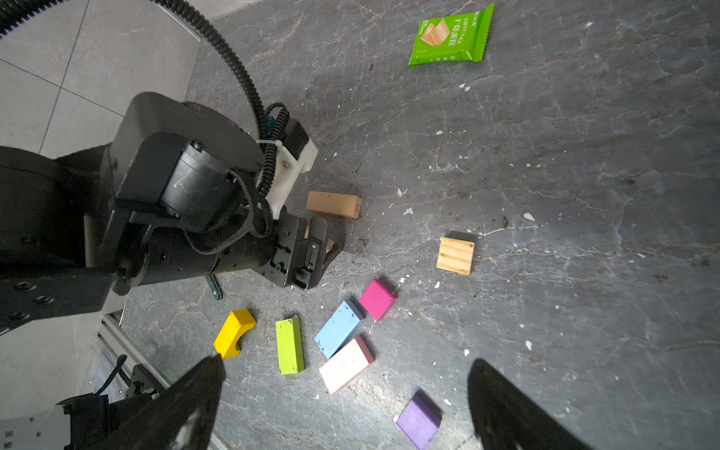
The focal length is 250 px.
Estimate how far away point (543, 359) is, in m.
0.21
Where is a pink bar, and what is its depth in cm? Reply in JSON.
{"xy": [353, 358], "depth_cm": 27.2}
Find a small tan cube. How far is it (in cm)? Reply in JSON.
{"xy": [456, 250], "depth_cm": 24.2}
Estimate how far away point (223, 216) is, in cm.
17.0
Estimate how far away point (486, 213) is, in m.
0.25
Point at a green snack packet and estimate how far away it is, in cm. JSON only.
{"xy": [451, 38], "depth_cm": 28.1}
